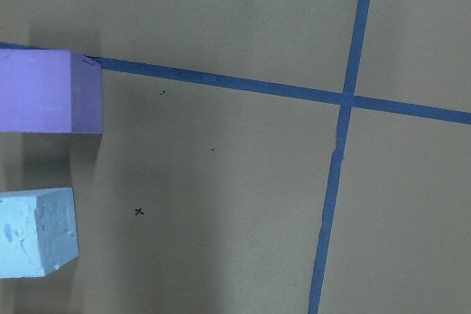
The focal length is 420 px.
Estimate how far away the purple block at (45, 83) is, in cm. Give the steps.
Physical size: about 6.0 cm
Opposite edges: (45, 50), (45, 133)
Size in pixels = 133 - 50 = 83 px
Distance from the camera = focal length * physical size / size in pixels = 420 * 6.0 / 83 = 30.4 cm
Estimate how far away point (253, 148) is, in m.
0.37
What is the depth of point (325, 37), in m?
0.36
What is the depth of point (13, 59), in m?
0.30
